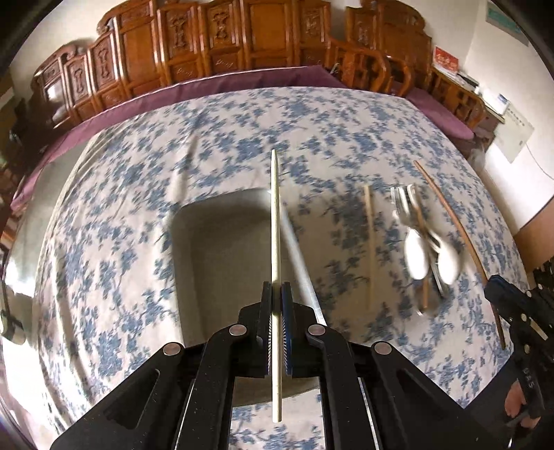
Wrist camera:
Measured from the camera, pixel (444, 336) is 196 mm away.
The distance of pixel (357, 356) from pixel (339, 65) is about 1194 mm.
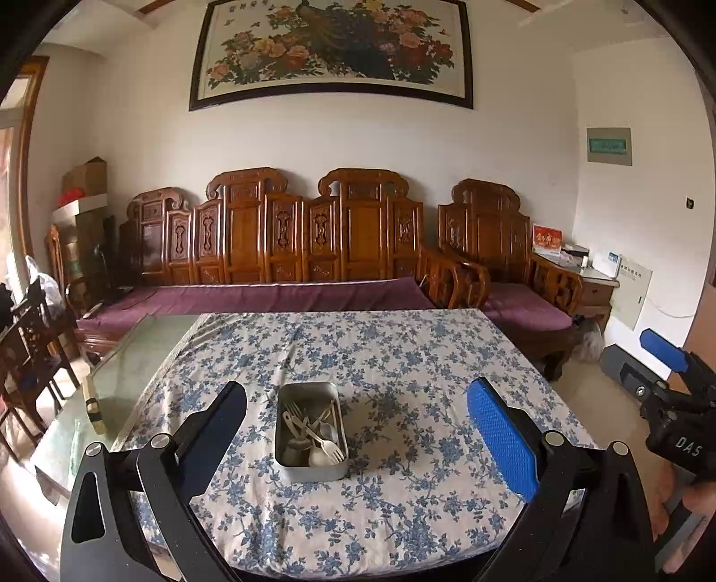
Measured from the camera, pixel (505, 123) is 1367 mm away.
The distance of pixel (272, 143) from pixel (226, 249) is about 696 mm.
